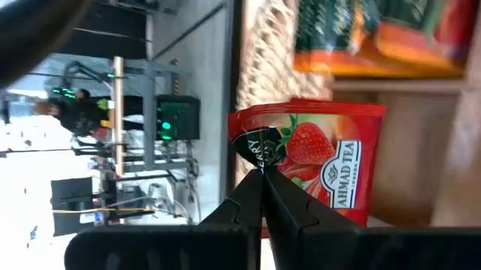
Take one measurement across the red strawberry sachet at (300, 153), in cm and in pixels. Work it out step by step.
True span ≈ 6.7 cm
Edges: (231, 142), (373, 165)
Span in pixels = √((373 - 231)² + (165 - 142)²) = 144 px
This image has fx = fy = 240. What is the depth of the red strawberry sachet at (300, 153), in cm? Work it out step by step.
Distance from the camera = focal length · true span / span in pixels = 240 · 6.7 / 144 = 11.2 cm
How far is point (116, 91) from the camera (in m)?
2.374
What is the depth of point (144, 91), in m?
2.531
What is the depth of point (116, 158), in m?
2.461
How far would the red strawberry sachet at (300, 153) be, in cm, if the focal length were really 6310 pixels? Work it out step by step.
Distance from the camera = focal length · true span / span in pixels = 6310 · 6.7 / 144 = 293.6 cm
